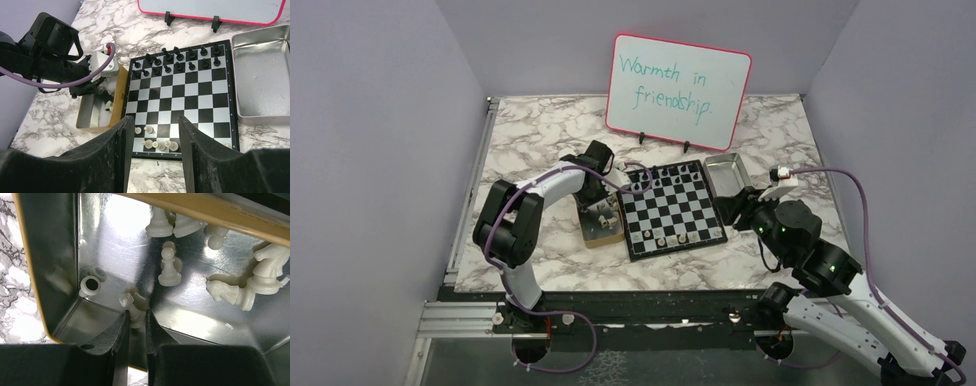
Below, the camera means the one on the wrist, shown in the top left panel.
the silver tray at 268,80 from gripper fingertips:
31.3 cm.
